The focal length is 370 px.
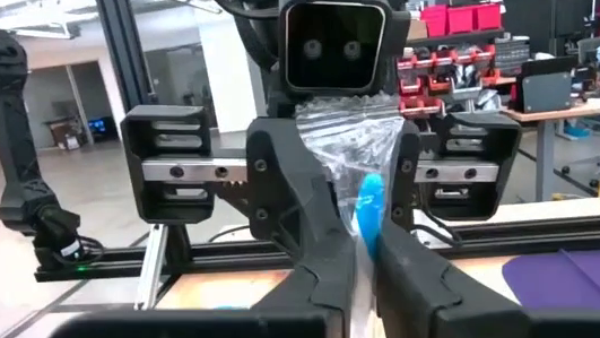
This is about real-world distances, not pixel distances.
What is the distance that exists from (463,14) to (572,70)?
24.47 inches

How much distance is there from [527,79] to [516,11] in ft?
9.557

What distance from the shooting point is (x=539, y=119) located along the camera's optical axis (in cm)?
176.3

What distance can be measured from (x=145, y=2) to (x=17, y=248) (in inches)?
128.08

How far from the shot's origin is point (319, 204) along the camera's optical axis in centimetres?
12.8

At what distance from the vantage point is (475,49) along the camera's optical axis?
6.178 feet

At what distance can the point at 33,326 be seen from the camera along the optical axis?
2.034 m

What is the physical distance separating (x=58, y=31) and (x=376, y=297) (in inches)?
234.09

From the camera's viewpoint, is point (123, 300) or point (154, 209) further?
point (123, 300)

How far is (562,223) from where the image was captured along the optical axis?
20.92 inches

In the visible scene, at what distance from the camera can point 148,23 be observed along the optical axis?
4.886 meters

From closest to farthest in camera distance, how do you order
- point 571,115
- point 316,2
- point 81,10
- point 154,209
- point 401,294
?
point 401,294 → point 316,2 → point 154,209 → point 571,115 → point 81,10

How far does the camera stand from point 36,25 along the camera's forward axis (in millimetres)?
4742

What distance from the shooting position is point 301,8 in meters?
0.156

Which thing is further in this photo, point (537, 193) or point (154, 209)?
point (537, 193)

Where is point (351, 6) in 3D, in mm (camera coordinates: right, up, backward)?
(23, 71, -158)

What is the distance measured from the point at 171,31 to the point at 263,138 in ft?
17.708

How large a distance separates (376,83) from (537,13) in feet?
16.175

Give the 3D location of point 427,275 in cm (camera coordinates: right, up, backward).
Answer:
(2.4, -2.0, -6.7)

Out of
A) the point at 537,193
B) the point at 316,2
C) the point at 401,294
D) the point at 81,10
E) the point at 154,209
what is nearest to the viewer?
the point at 401,294

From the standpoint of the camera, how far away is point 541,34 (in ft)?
13.001

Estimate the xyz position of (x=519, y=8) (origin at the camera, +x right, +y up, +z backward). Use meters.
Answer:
(2.523, 1.847, -4.001)

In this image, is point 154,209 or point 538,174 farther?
point 538,174
